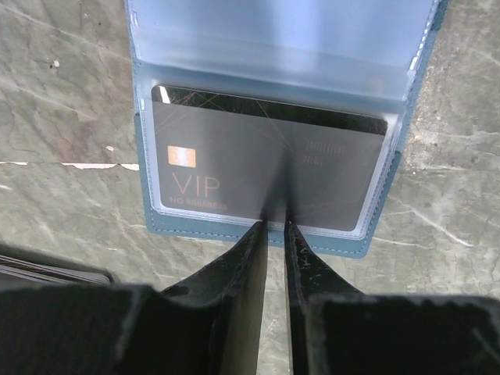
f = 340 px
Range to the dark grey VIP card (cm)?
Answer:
12.7cm
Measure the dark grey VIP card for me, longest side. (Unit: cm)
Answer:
8.5cm
